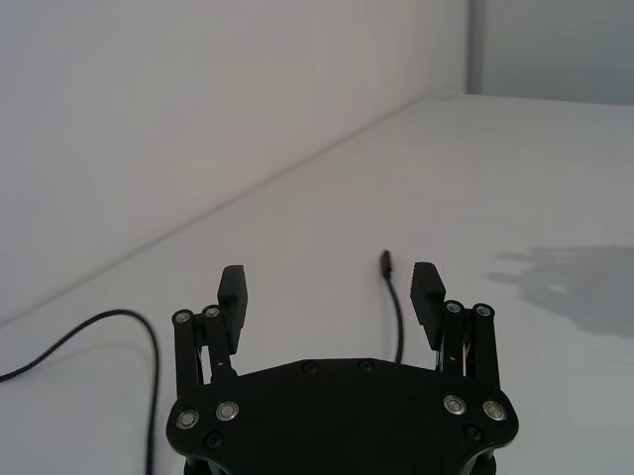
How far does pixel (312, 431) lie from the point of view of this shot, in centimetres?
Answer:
I'd say 10.1 cm.
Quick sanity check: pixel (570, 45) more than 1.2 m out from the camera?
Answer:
No.
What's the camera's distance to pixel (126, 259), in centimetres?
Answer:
Pixel (126, 259) sits about 47.2 cm away.
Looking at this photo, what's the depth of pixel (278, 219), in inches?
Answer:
About 19.3 in from the camera.
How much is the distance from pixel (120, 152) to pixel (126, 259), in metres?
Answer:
It comes to 0.129 m.
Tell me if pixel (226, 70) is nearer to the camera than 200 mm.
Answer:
No.
